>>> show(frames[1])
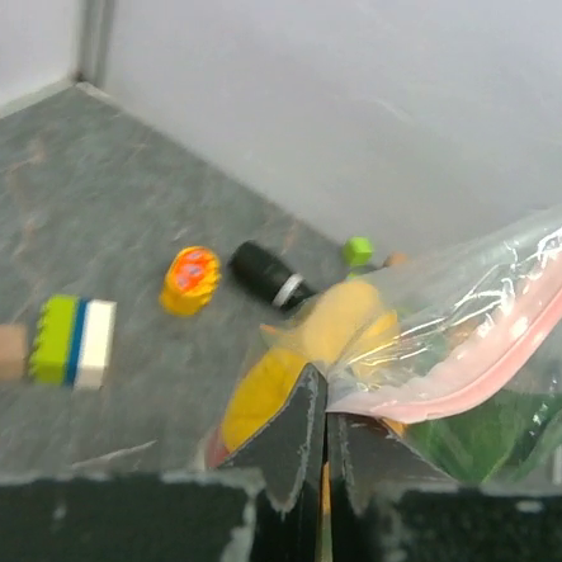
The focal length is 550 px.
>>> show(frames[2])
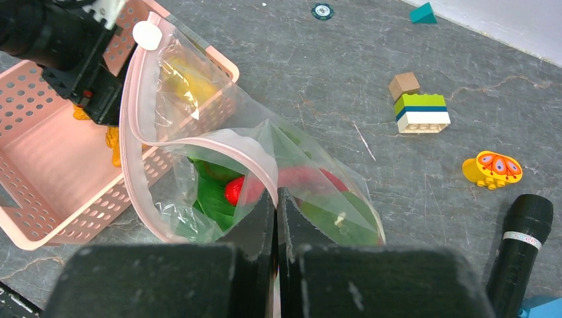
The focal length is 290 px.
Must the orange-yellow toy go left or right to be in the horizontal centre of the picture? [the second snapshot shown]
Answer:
Left
